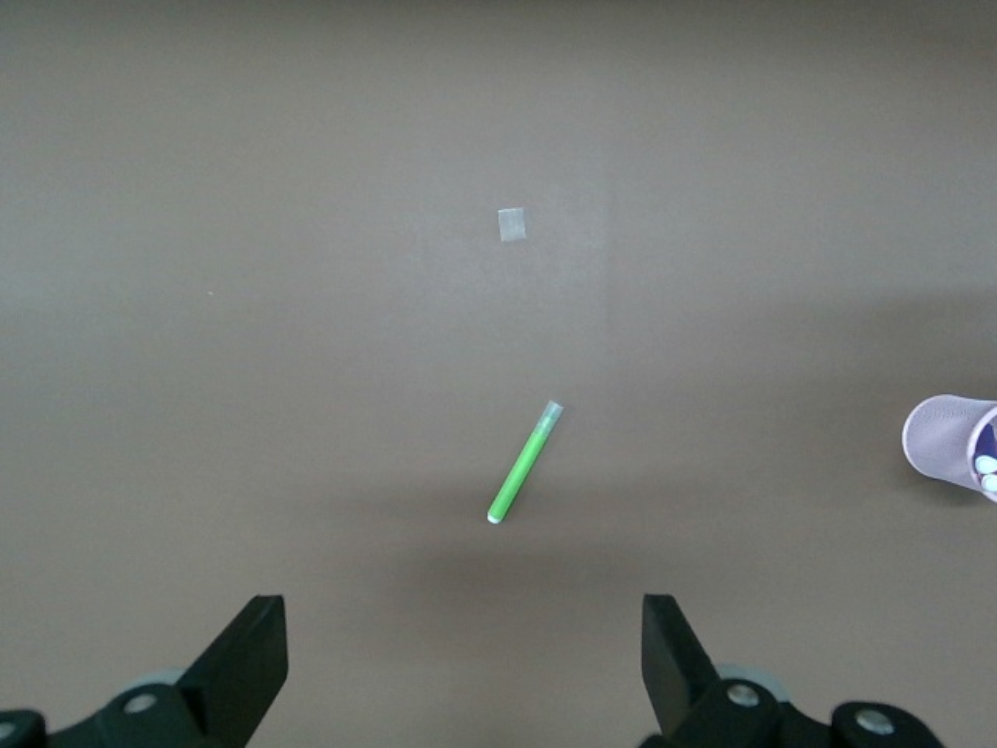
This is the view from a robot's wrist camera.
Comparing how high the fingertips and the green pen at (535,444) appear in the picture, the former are lower.
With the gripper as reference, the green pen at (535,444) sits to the right.
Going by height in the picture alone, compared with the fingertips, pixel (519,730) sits lower.
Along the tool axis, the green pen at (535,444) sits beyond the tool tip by 0.412 m.
